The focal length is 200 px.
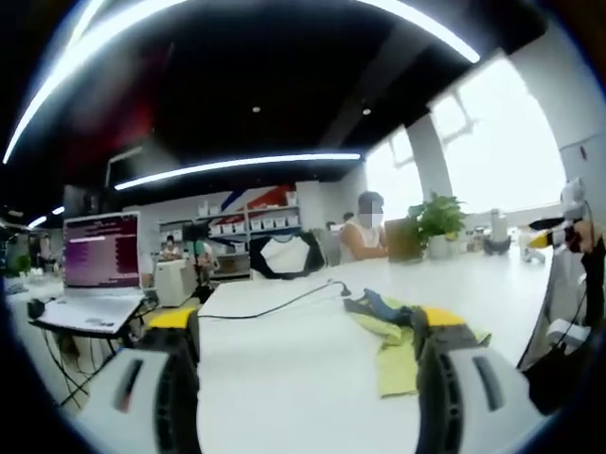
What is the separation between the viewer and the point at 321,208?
558.0 cm

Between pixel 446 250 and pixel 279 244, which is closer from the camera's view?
pixel 446 250

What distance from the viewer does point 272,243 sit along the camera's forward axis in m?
1.306

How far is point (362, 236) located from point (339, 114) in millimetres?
2250

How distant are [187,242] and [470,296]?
4.145 meters

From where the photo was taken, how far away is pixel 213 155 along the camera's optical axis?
3.432 m

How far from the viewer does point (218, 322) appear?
0.507 meters

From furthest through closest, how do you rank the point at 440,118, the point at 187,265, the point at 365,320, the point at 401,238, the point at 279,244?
the point at 187,265, the point at 440,118, the point at 279,244, the point at 401,238, the point at 365,320

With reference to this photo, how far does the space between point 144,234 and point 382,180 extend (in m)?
6.540

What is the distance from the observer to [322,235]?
191.3cm

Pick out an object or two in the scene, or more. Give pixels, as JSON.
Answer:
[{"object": "black cable", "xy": [258, 315]}]

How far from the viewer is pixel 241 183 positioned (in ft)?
17.661

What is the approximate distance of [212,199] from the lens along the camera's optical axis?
5.102 m

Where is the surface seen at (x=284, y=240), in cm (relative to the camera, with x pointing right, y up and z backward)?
(-16.4, -11.3, -134.0)

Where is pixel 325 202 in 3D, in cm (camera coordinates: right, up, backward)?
(47.9, 61.0, -565.3)

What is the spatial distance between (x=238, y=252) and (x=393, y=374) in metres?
5.128

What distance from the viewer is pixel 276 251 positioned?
4.193 feet

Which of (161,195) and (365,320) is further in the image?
(161,195)
